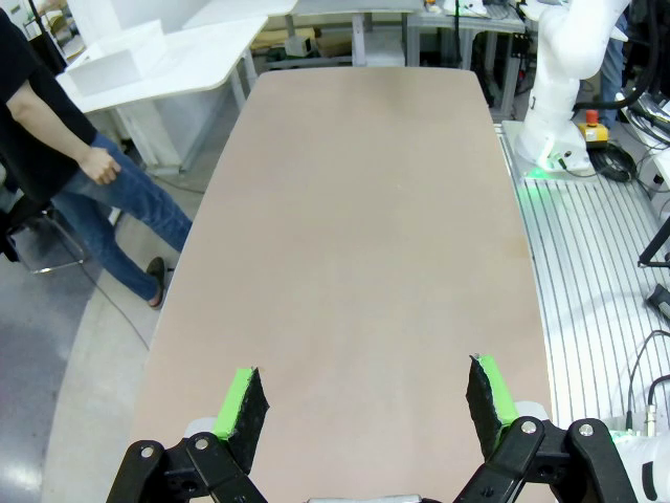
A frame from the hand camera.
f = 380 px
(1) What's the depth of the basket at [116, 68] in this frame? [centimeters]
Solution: 108.3 centimeters.
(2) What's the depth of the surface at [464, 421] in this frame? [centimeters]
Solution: 44.6 centimeters.
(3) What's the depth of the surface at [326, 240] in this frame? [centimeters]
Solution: 63.5 centimeters.
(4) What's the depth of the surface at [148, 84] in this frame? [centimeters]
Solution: 110.9 centimeters.
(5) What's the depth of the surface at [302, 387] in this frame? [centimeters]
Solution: 49.6 centimeters.
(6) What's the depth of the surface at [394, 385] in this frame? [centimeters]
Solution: 48.7 centimeters.
